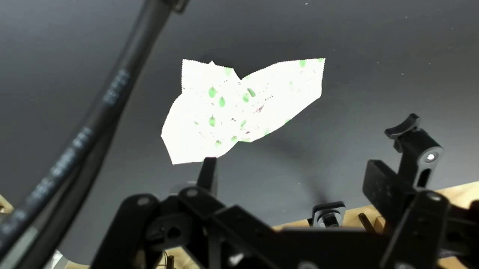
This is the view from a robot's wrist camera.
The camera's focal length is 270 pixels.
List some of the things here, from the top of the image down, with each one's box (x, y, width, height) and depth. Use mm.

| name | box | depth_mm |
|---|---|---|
| white patterned cloth | [161, 58, 164, 106] | 447 |
| black clamp | [385, 114, 59, 74] | 251 |
| black clamp | [308, 201, 38, 27] | 648 |

